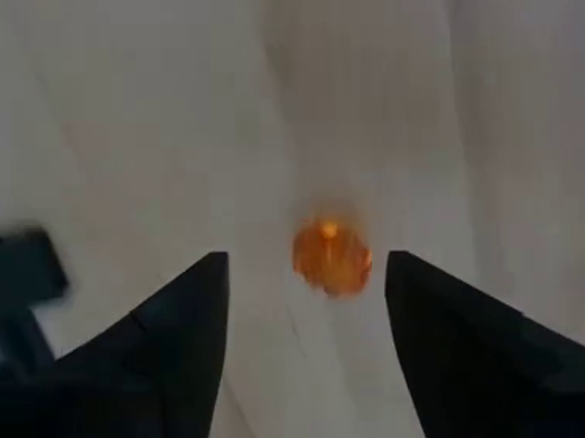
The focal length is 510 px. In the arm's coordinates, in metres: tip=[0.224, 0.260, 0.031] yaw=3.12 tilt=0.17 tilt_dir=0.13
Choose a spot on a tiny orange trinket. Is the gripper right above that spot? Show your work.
Tiny orange trinket: pixel (330, 255)
Where the gripper would land: (326, 196)
Offset right in the image ≈ 0.002 m
Offset up in the image ≈ -0.017 m
Image right, in the arm's axes = (cos(yaw), sin(yaw)) = (cos(3.12), sin(3.12)) = (-1.000, 0.022)
Image up, in the arm's axes = (-sin(yaw), cos(yaw)) = (-0.022, -1.000)
Move = offset right × image right + offset up × image up = 0.002 × (-1.000, 0.022) + (-0.017) × (-0.022, -1.000) = (-0.002, 0.017) m
Goal = tip + move = (0.224, 0.260) + (-0.002, 0.017) = (0.222, 0.277) m
Distance to move = √((-0.002)² + 0.017²) = 0.017 m
Lined up (within 0.02 m)? 0.017 < 0.02, so yes
